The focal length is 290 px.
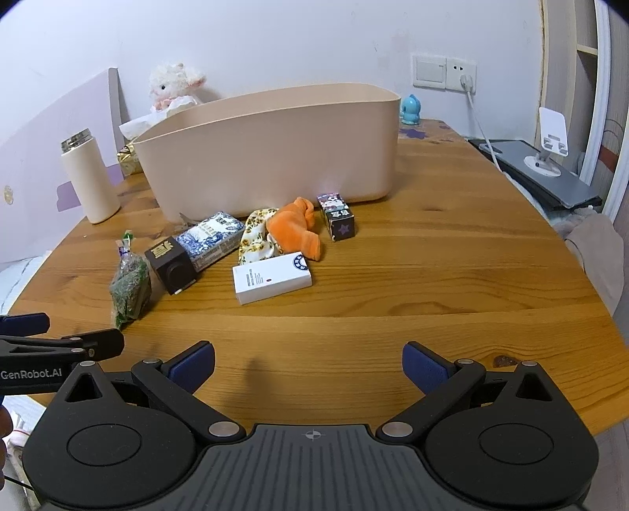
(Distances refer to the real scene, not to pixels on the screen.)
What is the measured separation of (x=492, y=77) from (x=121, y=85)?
1013mm

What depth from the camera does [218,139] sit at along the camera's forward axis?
240 mm

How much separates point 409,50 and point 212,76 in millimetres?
490

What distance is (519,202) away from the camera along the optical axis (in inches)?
12.12

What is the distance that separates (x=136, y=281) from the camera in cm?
21.1

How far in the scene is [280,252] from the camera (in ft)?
0.814

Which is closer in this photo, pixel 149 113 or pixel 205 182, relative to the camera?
pixel 205 182

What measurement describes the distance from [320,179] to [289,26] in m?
0.533

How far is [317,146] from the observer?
0.257m

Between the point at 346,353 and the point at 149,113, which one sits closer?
the point at 346,353

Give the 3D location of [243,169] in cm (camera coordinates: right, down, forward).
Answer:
(-6.6, -10.3, 26.6)

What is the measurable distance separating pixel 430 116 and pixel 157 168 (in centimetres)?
66.3

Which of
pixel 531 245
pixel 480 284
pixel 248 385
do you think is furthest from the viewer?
pixel 531 245

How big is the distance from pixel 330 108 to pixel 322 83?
485mm

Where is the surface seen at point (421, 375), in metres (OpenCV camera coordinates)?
(0.045, 0.041, 0.109)

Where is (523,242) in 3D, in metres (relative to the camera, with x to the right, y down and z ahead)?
(0.221, -0.035, 0.248)

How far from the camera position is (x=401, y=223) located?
11.25 inches

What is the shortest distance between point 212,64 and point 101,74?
33.9cm

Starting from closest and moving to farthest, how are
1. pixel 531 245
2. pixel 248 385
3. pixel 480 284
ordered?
pixel 248 385
pixel 480 284
pixel 531 245

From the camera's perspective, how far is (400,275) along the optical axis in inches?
9.04

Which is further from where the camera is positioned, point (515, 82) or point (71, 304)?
point (515, 82)

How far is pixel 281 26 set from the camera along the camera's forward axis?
1.640 feet

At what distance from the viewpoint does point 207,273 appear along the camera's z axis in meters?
0.255
